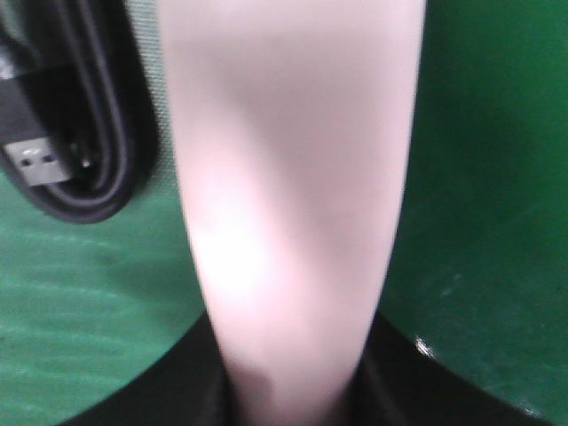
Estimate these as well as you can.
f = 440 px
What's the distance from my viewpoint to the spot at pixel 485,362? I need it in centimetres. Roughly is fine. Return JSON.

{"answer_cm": 19}

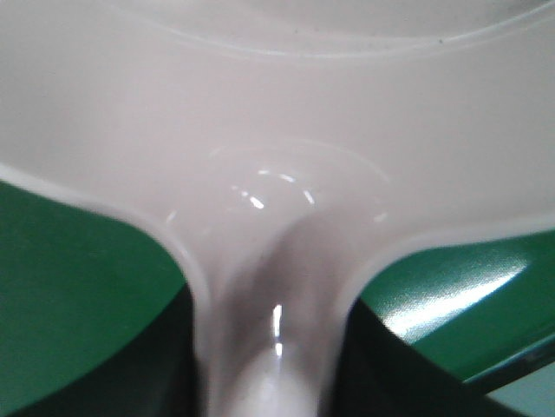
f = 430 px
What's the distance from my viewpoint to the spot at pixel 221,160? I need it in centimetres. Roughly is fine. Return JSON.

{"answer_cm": 13}

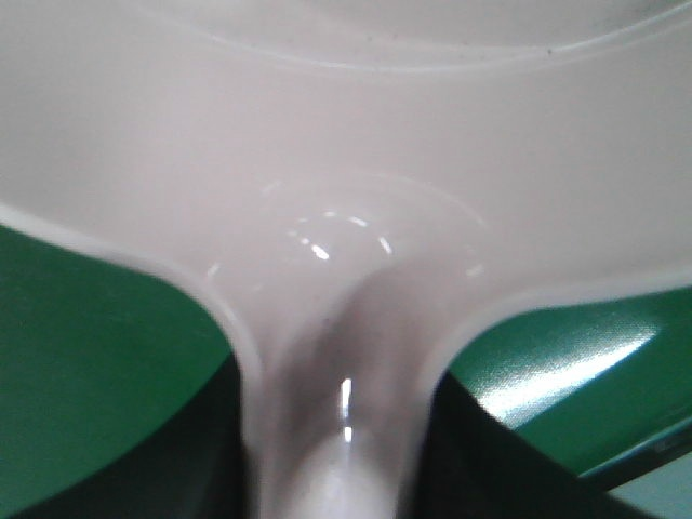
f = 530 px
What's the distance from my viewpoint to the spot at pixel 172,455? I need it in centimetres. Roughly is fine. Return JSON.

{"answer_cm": 7}

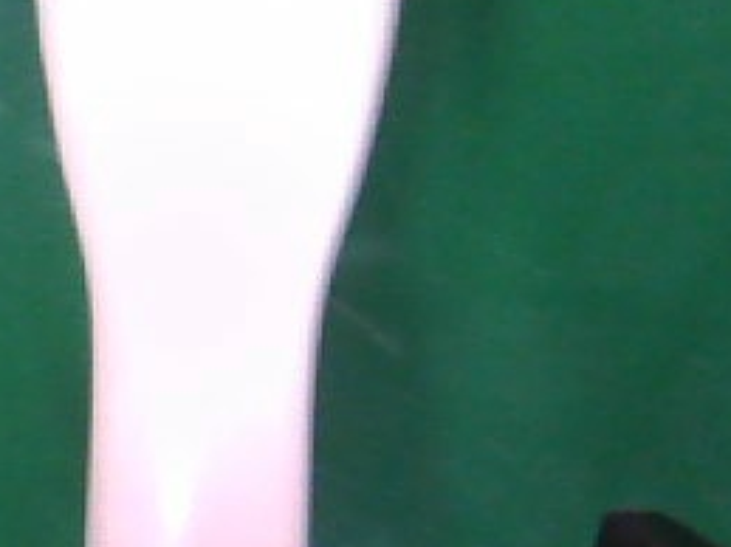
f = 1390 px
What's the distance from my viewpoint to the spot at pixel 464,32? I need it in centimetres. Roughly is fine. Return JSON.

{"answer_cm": 21}

